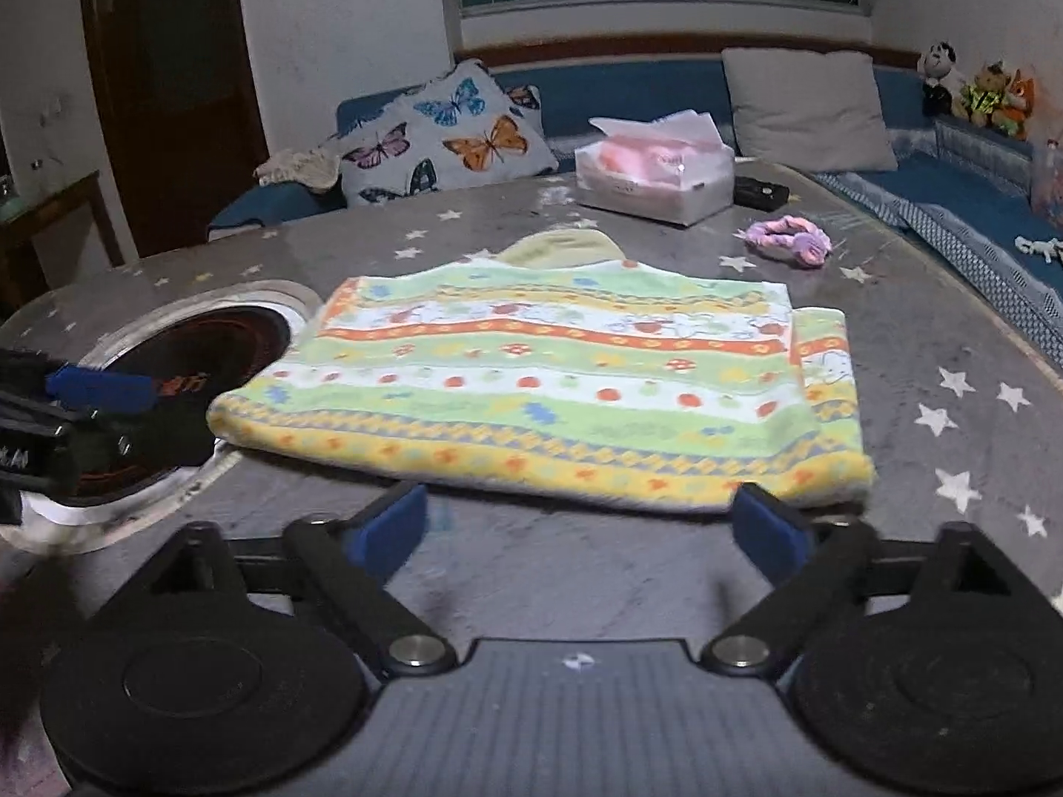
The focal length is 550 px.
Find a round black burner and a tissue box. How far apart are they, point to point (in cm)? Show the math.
Round black burner: pixel (208, 348), depth ≈ 36.1 cm
Tissue box: pixel (653, 177), depth ≈ 44.5 cm
Difference across the image ≈ 38.0 cm
Depth difference = 44.5 - 36.1 = 8.4 cm
Total distance = √(difference across the image² + depth difference²) = √(38.0² + 8.4²) = 38.9 cm
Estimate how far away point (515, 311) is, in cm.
30.0
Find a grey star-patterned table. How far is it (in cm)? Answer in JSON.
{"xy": [949, 318], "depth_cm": 30.4}
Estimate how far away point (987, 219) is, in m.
1.238
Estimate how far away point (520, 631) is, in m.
0.170
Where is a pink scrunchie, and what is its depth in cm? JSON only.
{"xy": [790, 236], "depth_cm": 37.4}
